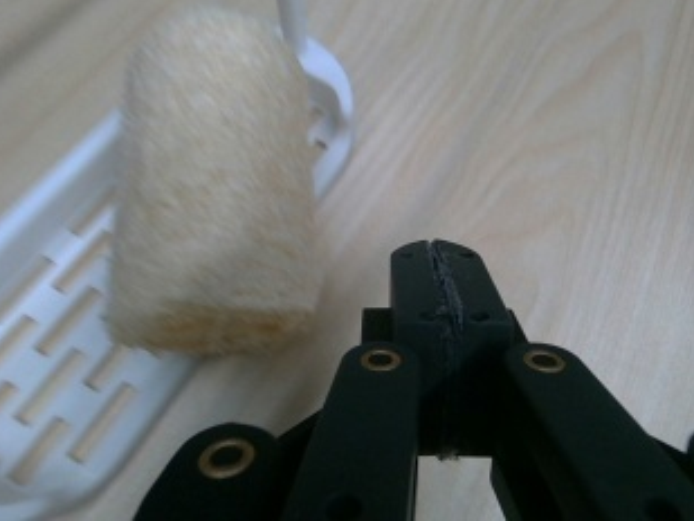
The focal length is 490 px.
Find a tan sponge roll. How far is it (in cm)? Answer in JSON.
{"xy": [214, 270], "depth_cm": 10.2}
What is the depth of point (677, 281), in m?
0.162
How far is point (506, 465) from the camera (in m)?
0.074
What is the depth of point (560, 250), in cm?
16.3
